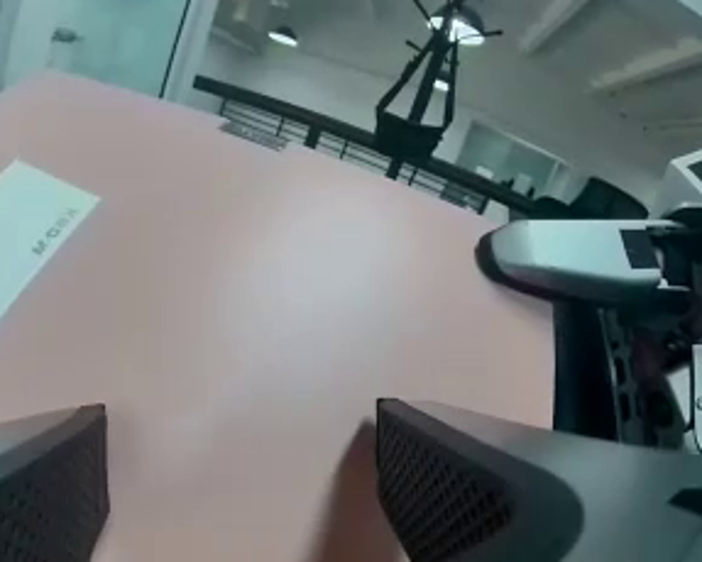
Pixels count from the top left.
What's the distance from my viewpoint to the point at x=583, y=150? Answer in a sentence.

The depth is 489 cm.

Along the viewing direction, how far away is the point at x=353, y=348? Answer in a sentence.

I'd say 12 cm.

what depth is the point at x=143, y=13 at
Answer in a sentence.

It's 136 cm away.

